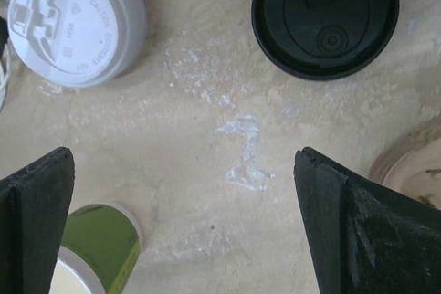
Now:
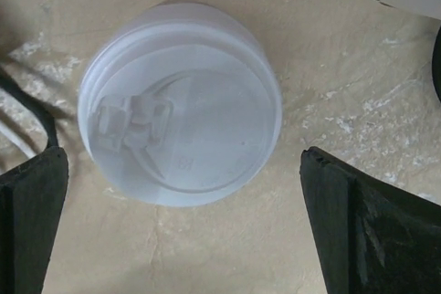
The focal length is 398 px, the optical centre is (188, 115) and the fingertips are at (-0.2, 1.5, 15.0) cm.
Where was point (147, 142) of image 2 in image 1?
[45, 35]
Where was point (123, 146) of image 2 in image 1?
[31, 35]
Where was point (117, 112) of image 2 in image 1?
[23, 7]
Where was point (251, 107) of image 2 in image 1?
[105, 17]
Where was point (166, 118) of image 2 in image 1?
[56, 19]
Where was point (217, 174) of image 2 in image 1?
[87, 62]
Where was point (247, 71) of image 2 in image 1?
out of view
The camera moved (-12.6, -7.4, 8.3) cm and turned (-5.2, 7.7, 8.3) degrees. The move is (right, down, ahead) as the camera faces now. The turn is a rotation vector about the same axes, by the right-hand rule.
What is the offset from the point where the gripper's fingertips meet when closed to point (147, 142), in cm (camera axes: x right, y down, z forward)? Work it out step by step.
Same point in image 1: (45, 35)
Lens distortion: small
Corrected for the turn = (45, 35) rotated by (5.2, -7.7, -8.3) degrees = (-37, 18)
Parallax in x = -37 - 147 = -184 px
Pixels from centre = -37 - 188 = -225 px
Depth = (focal length * move right - pixels from centre * move ahead) / parallax = (398 * (-12.6) - (-225) * 8.3) / (-184) = (-5014.8 - (-1867.5)) / (-184) = -3147.3 / (-184) = 17.1 cm
Right of the camera = (x - centre x) * depth / focal length = (147 - 188) * 17.1 / 398 = -1.8 cm
Down from the camera = (y - centre y) * depth / focal length = (142 - 115) * 17.1 / 398 = 1.2 cm
Offset = (right, down, depth) - fingertips = (-1.8, 1.2, 17.1) - (-0.2, 1.5, 15.0) = (-1.6, -0.3, 2.1) cm
Between the fingers? no
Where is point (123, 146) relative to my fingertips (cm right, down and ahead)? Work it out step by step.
Same point in image 1: (31, 35)
Lens distortion: small
Corrected for the turn = (31, 35) rotated by (5.2, -7.7, -8.3) degrees = (-53, 20)
Parallax in x = -53 - 123 = -176 px
Pixels from centre = -53 - 188 = -241 px
Depth = (focal length * move right - pixels from centre * move ahead) / parallax = (398 * (-12.6) - (-241) * 8.3) / (-176) = (-5014.8 - (-2000.3)) / (-176) = -3014.5 / (-176) = 17.1 cm
Right of the camera = (x - centre x) * depth / focal length = (123 - 188) * 17.1 / 398 = -2.8 cm
Down from the camera = (y - centre y) * depth / focal length = (146 - 115) * 17.1 / 398 = 1.3 cm
Offset = (right, down, depth) - fingertips = (-2.8, 1.3, 17.1) - (-0.2, 1.5, 15.0) = (-2.6, -0.2, 2.1) cm
Between the fingers? maybe
